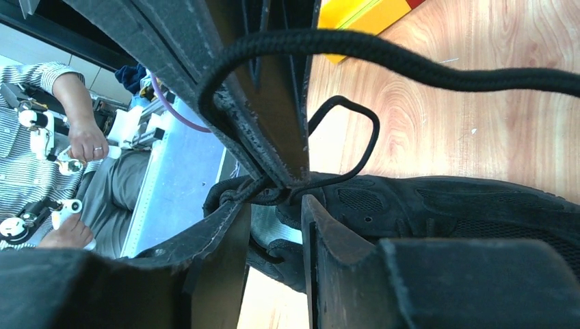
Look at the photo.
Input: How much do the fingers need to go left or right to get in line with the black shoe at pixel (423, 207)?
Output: Something like 3.1 inches to the right.
